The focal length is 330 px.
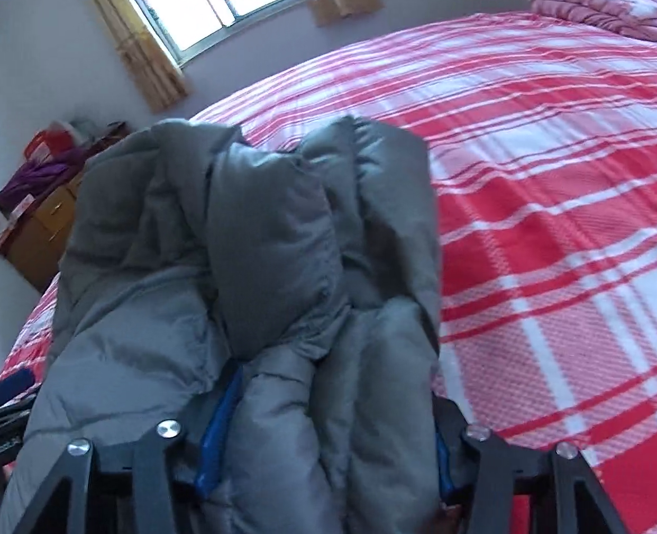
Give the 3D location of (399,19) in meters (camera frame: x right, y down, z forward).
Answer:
(0.452, -1.551, 1.547)

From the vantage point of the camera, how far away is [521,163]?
209 mm

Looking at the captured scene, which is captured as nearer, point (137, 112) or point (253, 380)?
point (253, 380)

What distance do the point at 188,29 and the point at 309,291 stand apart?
7.941 ft

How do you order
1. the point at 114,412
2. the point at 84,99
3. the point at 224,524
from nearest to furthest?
the point at 224,524 → the point at 114,412 → the point at 84,99

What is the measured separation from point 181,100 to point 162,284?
2.308 m

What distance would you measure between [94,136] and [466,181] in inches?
99.01

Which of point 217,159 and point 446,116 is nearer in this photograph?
point 217,159

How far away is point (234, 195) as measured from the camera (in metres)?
0.116

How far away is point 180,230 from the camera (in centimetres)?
13.5

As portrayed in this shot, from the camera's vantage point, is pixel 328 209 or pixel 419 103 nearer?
pixel 328 209

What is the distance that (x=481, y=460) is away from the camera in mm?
63

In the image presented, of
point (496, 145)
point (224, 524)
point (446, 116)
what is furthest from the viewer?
point (446, 116)

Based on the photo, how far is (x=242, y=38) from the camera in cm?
166.2

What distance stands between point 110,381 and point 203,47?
7.670ft

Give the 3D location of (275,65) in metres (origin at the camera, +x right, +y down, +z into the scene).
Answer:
(-0.330, -1.311, 1.791)

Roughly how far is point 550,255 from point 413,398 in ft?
0.399

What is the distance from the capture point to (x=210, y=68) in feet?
5.791

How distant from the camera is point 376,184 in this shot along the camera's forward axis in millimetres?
143

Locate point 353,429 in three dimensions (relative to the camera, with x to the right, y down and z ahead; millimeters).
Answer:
(8, 49, 89)

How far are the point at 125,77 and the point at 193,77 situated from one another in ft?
1.760

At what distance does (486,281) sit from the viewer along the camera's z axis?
15.1cm

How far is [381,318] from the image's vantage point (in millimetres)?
112
